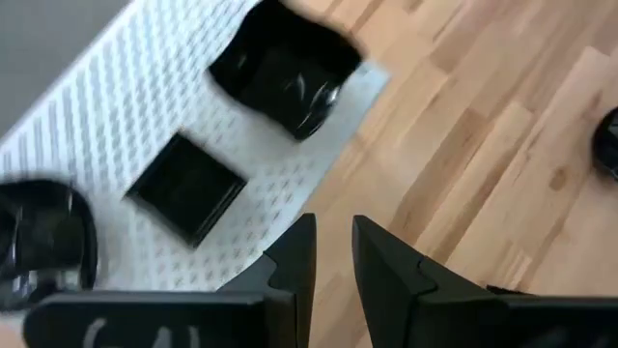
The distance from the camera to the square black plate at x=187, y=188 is 22 cm.
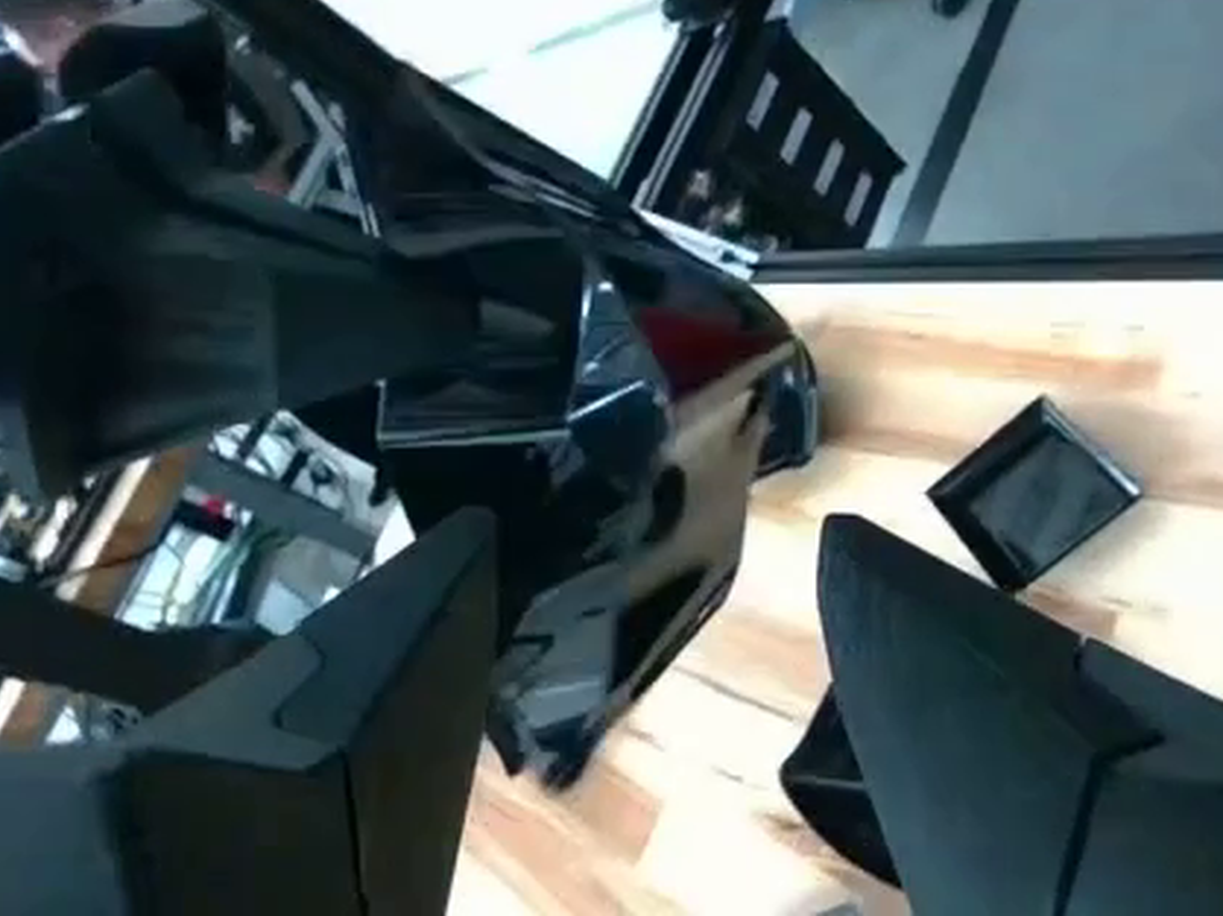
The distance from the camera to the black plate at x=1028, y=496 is 37 cm.
